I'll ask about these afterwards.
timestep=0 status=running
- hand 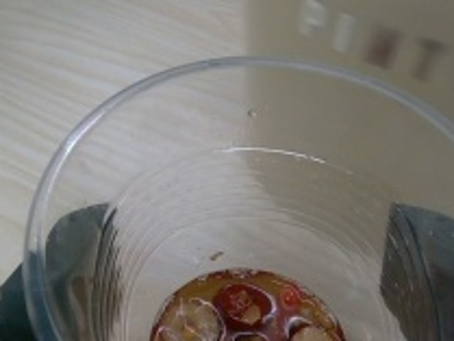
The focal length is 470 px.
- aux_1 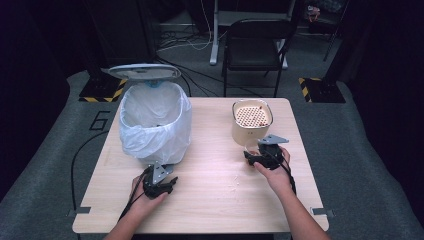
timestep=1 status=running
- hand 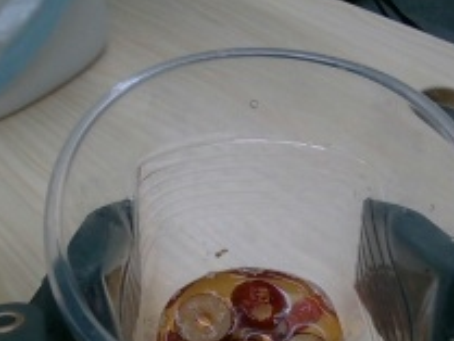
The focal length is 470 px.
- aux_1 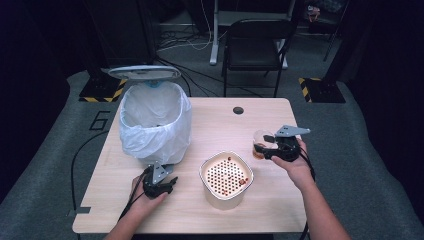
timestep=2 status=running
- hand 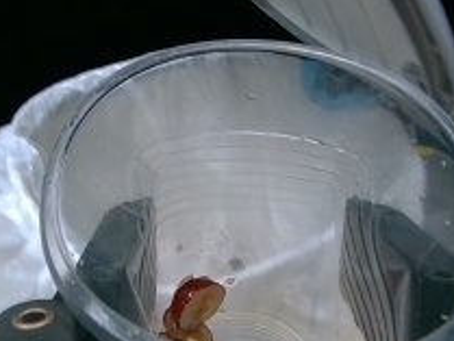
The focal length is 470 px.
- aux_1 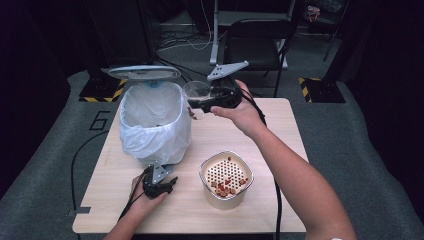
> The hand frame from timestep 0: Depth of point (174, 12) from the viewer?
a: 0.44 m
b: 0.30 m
b
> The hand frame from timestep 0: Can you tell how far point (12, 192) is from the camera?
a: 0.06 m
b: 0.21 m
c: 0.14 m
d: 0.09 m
b
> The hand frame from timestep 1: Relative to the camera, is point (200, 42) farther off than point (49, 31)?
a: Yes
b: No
a
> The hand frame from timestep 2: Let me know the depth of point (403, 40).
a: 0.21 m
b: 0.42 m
a
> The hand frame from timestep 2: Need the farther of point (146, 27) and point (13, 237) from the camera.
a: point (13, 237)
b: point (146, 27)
b
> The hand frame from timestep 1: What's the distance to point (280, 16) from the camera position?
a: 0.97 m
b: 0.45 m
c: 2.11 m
b
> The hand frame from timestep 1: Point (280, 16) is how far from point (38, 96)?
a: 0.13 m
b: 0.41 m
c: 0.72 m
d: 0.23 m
d
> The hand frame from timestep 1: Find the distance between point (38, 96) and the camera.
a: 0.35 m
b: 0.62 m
a
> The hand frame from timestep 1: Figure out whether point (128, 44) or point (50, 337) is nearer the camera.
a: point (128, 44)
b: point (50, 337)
b
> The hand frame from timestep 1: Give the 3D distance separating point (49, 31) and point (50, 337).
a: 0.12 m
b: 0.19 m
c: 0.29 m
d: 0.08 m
c
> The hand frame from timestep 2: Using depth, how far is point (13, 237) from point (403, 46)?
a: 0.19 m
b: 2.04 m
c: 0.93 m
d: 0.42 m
a
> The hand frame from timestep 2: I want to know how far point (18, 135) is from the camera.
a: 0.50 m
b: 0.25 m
b
